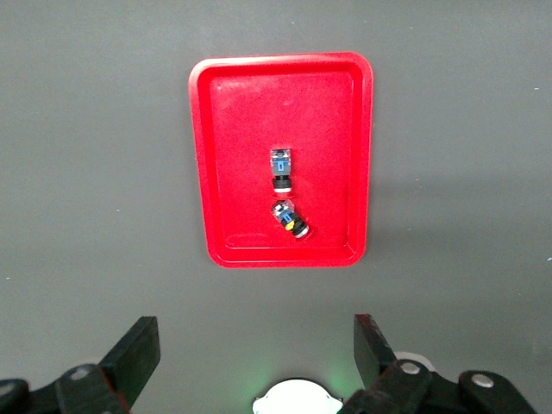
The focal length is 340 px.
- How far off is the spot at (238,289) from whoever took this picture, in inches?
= 24.4
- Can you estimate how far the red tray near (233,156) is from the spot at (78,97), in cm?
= 26.0
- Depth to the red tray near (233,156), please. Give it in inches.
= 21.3
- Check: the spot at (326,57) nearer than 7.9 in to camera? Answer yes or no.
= No.
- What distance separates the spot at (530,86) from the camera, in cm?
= 48.8
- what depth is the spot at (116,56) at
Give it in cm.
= 50.1
